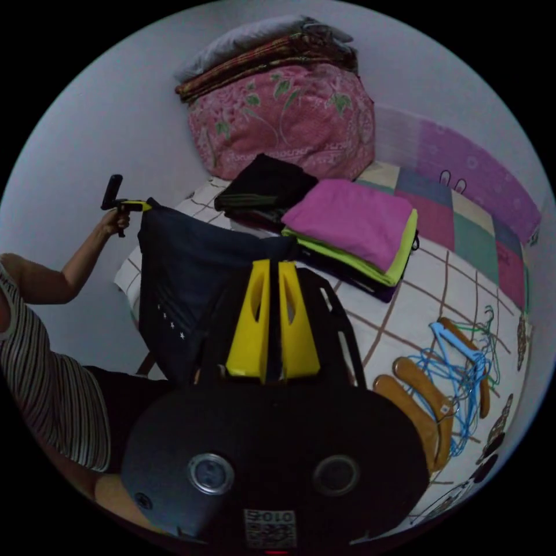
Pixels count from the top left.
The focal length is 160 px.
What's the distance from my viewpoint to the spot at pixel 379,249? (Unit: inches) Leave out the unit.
12.3
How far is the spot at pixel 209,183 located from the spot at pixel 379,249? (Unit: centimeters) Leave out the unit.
139.8
